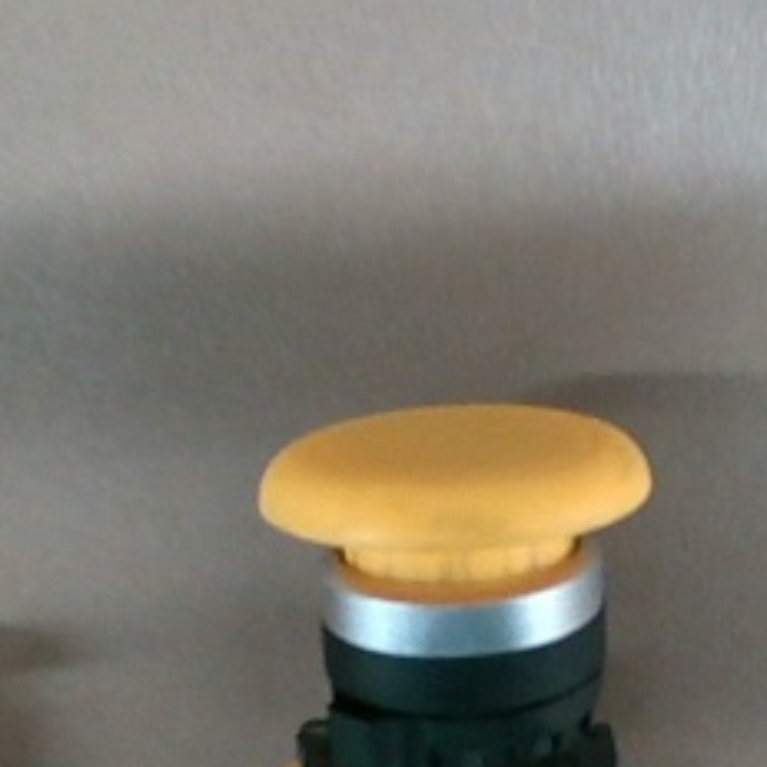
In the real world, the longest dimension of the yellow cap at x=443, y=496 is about 4.1 cm.
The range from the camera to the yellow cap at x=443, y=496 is 13.0 cm.
